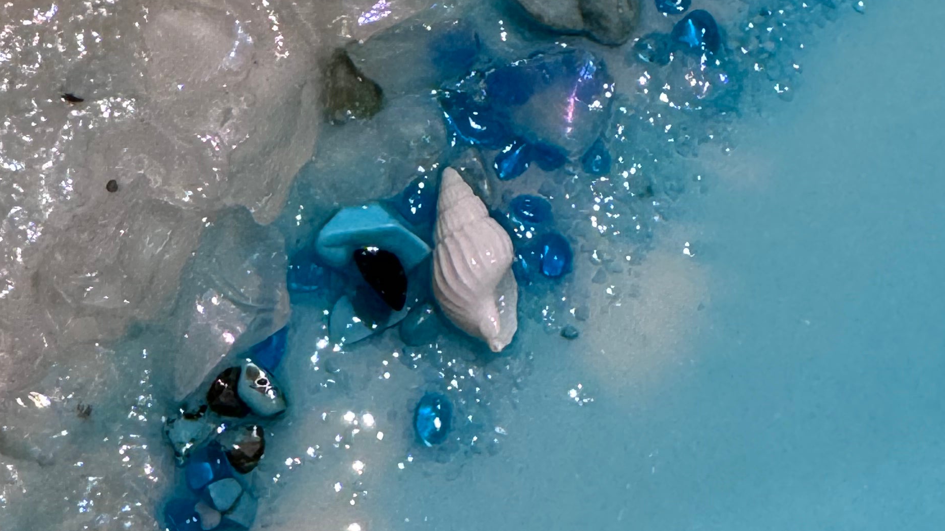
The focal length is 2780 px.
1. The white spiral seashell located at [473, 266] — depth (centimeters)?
25.8 cm
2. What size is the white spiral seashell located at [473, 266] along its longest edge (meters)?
0.018 m
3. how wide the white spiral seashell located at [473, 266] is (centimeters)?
0.8 cm
